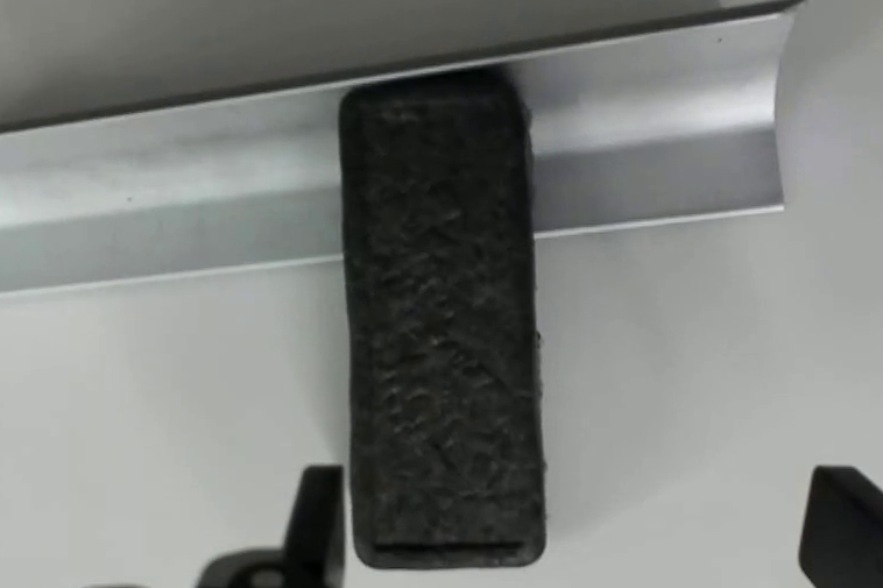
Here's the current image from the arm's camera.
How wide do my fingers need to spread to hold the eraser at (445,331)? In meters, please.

My estimate is 0.048 m.

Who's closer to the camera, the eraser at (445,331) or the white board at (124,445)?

Looks like the eraser.

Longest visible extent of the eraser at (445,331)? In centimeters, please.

I'd guess 12.7 cm.

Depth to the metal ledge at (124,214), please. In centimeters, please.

The camera is 28.5 cm from the metal ledge at (124,214).

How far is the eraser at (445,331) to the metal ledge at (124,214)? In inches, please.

I'd say 5.2 in.

